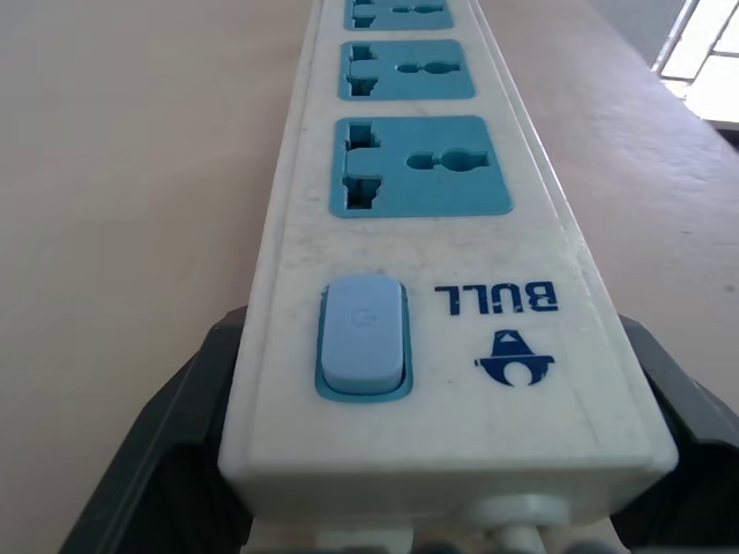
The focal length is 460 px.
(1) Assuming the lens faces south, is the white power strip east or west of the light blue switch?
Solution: West
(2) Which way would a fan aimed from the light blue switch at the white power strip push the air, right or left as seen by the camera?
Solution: Right
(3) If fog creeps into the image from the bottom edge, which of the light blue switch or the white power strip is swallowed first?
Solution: The white power strip
